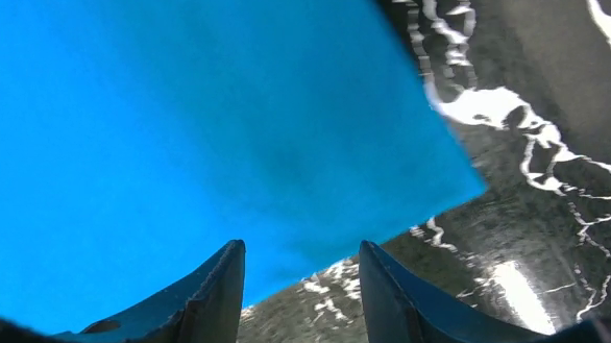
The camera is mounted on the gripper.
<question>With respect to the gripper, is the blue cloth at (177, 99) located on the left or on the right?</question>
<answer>Left.</answer>
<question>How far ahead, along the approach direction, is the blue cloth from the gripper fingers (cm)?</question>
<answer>~5.0 centimetres.</answer>
